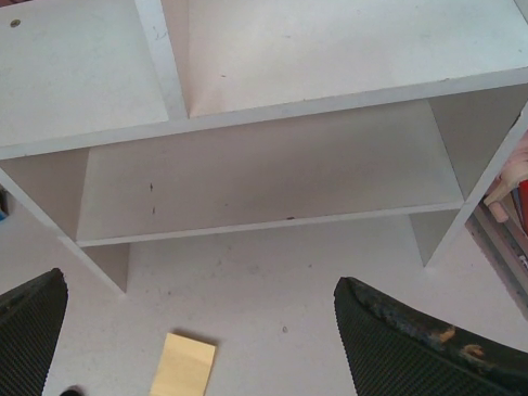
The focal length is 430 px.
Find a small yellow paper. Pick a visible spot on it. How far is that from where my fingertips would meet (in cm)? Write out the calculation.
Where the fingertips would meet: at (200, 283), depth ≈ 14.9 cm
Small yellow paper: at (180, 381), depth ≈ 41.1 cm
Forward = object depth - fingertip depth = 41.1 - 14.9 = 26.2 cm
Right of the fingertips ≈ -2.2 cm
Down from the fingertips ≈ 12.4 cm
Straight-line distance = √(forward² + right² + down²) = √(26.2² + (-2.2)² + 12.4²) = 29.1 cm
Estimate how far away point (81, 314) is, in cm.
47.2
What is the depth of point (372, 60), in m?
0.232
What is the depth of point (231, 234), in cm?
48.1
